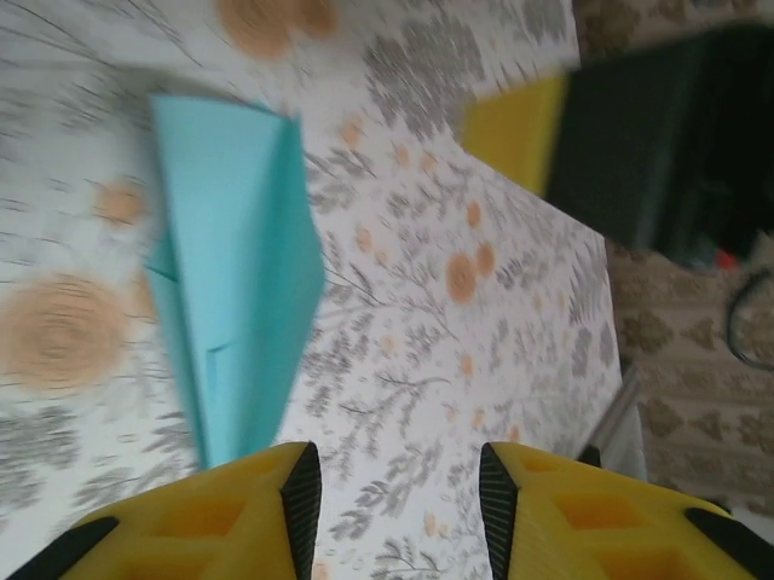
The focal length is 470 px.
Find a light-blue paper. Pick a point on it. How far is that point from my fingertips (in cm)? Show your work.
Where the fingertips would meet: pixel (400, 463), depth: about 9.4 cm
Light-blue paper: pixel (235, 271), depth: about 21.1 cm
Ahead = object depth - fingertip depth = 21.1 - 9.4 = 11.7 cm
Right of the fingertips: about -7.2 cm
Down from the fingertips: about -4.3 cm
Total distance = sqrt(ahead^2 + right^2 + down^2) = sqrt(11.7^2 + (-7.2)^2 + (-4.3)^2) = 14.4 cm
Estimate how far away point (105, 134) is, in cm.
18.0
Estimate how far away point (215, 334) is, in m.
0.204
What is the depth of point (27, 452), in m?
0.160
